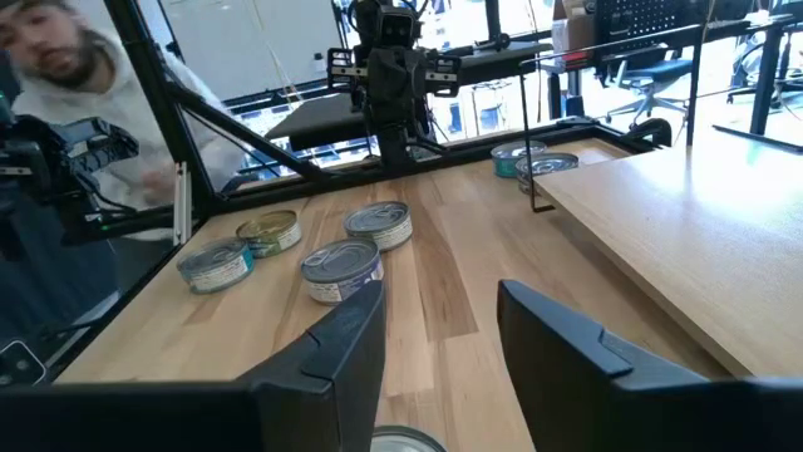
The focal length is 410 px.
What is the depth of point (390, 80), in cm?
50.3
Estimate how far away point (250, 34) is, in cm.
247.1
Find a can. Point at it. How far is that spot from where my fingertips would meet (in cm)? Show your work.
Where the fingertips would meet: at (448, 297), depth ≈ 10.9 cm
Can: at (341, 268), depth ≈ 41.6 cm
Ahead = object depth − fingertip depth = 41.6 − 10.9 = 30.7 cm
Right of the fingertips ≈ -7.9 cm
Down from the fingertips ≈ 2.2 cm
Total distance = √(ahead² + right² + down²) = √(30.7² + (-7.9)² + 2.2²) = 31.8 cm
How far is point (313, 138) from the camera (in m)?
1.312
